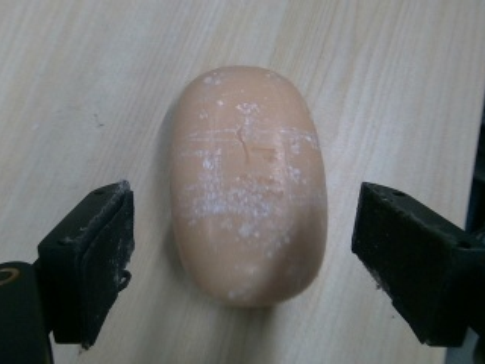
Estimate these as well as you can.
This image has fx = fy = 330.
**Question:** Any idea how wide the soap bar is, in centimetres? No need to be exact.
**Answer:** 6

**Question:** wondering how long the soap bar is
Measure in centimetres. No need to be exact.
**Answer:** 9

